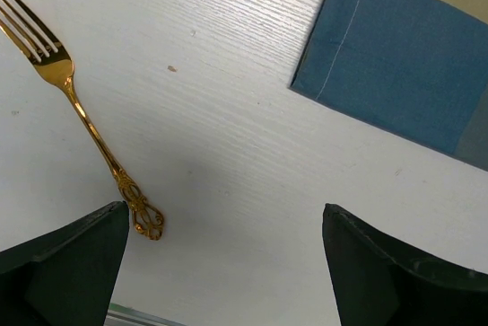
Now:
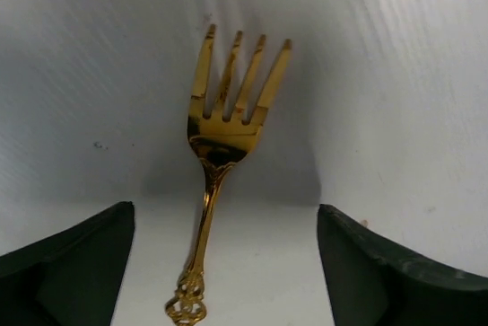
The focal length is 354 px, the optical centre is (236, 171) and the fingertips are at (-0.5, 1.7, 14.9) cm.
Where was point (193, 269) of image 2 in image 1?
[115, 169]
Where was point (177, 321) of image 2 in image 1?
[149, 235]
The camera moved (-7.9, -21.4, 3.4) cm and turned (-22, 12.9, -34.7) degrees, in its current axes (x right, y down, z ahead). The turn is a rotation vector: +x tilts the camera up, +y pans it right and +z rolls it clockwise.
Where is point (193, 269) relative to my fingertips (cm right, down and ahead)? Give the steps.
Same point in image 1: (115, 169)
Lens distortion: small
With the camera's turn undone = (115, 169) rotated by (22, -12.9, 34.7) degrees = (74, -92)
Shift in y = -92 - 269 = -361 px
Pixels from centre = -92 - 171 = -263 px
Depth = (focal length · move down - pixels from centre · move ahead) / shift = (354 · (-21.4) - (-263) · 3.4) / (-361) = (-7575.6 - (-894.2)) / (-361) = -6681.4 / (-361) = 18.5 cm
Right of the camera = (x - centre x) · depth / focal length = (193 - 236) · 18.5 / 354 = -2.2 cm
Down from the camera = (y - centre y) · depth / focal length = (269 - 171) · 18.5 / 354 = 5.1 cm
From the fingertips = (right, down, depth) - fingertips = (-2.2, 5.1, 18.5) - (-0.5, 1.7, 14.9) = (-1.7, 3.4, 3.6) cm
Between the fingers? no
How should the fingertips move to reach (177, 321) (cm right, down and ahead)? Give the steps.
Same point in image 1: (149, 235)
Lens distortion: small
With the camera's turn undone = (149, 235) rotated by (22, -12.9, 34.7) degrees = (76, 9)
Shift in y = 9 - 321 = -312 px
Pixels from centre = 9 - 171 = -162 px
Depth = (focal length · move down - pixels from centre · move ahead) / shift = (354 · (-21.4) - (-162) · 3.4) / (-312) = (-7575.6 - (-550.8)) / (-312) = -7024.8 / (-312) = 22.5 cm
Right of the camera ≈ -3.8 cm
Down from the camera ≈ 9.7 cm
From the fingertips = (right, down, depth) - fingertips = (-3.8, 9.7, 22.5) - (-0.5, 1.7, 14.9) = (-3.3, 8.0, 7.6) cm
Between the fingers? no
